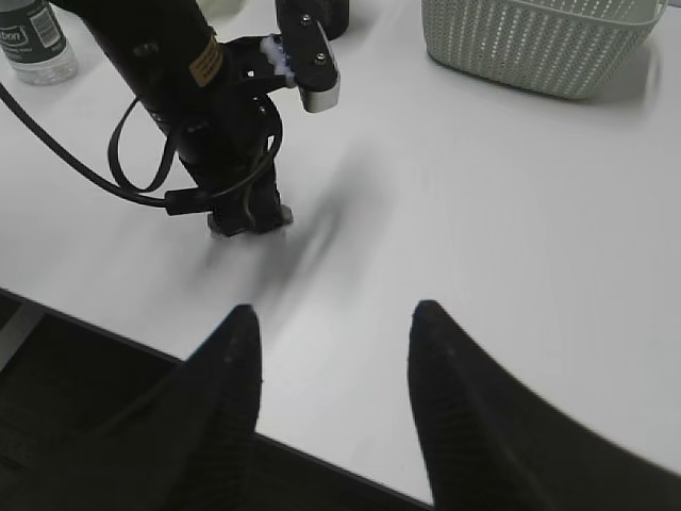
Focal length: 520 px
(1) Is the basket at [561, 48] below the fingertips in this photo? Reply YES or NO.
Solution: NO
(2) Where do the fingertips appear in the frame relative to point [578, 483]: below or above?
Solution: above
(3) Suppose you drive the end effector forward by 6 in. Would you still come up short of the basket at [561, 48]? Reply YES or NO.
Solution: YES
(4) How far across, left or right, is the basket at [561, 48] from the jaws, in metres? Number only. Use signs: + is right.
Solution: 0.19
